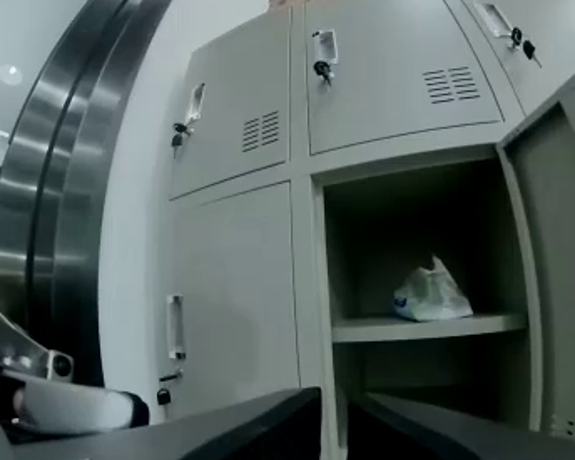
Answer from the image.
[INFO] estimated depth of the spot at x=127, y=360: 40cm
[INFO] lens-to-spot at x=266, y=46 distance: 48cm
[INFO] the spot at x=320, y=81 farther than the spot at x=194, y=427 by: 33cm
[INFO] depth at the spot at x=435, y=311: 30cm
[INFO] foreground pick, the spot at x=557, y=184 vs the spot at x=520, y=398: The spot at x=557, y=184
[INFO] Distance (the spot at x=320, y=81, the spot at x=266, y=46): 19cm
[INFO] d(the spot at x=435, y=311, the spot at x=520, y=398): 17cm
